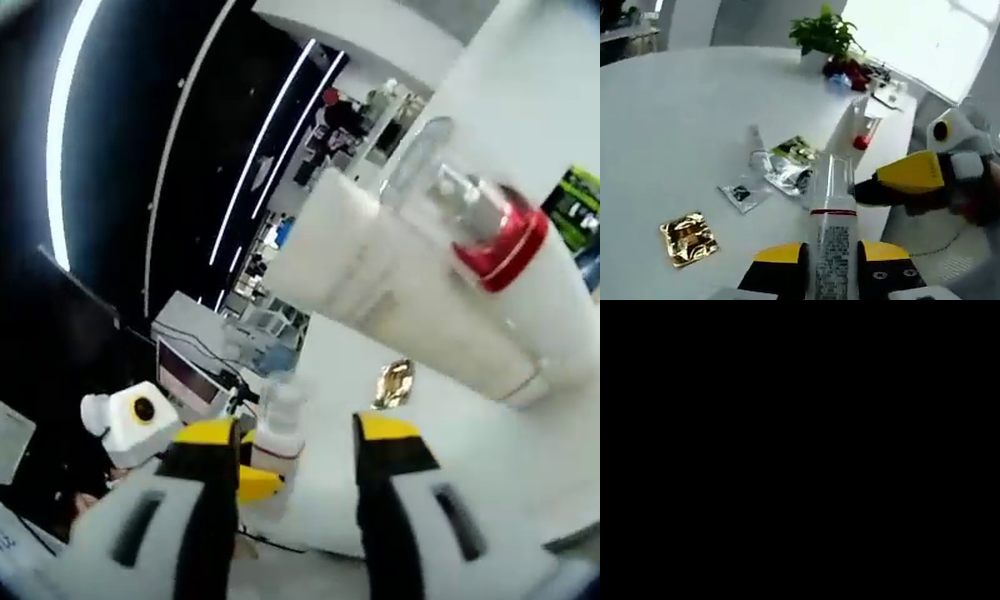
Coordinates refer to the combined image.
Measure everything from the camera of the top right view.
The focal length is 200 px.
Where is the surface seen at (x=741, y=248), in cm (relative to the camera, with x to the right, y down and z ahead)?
(-7.3, 11.7, 21.7)

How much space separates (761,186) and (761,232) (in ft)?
0.264

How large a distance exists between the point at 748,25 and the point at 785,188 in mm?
3033

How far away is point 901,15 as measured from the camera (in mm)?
1659

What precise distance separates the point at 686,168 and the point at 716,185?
6.2 centimetres

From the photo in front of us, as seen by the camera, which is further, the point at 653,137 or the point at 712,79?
the point at 712,79

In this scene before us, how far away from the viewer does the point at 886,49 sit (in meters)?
1.917

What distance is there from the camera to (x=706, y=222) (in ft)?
0.750

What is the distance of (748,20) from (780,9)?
56.7cm

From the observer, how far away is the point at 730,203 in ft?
0.873

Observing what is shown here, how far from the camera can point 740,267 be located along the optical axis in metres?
0.197

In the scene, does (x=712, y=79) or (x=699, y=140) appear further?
(x=712, y=79)

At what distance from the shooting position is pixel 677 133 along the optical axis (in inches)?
13.66

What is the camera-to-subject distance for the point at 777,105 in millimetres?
557

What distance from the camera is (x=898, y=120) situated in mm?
801

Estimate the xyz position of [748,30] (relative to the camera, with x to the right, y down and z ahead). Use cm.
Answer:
(-81.7, -176.0, 258.2)

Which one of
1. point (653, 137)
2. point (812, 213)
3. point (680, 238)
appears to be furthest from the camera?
point (653, 137)
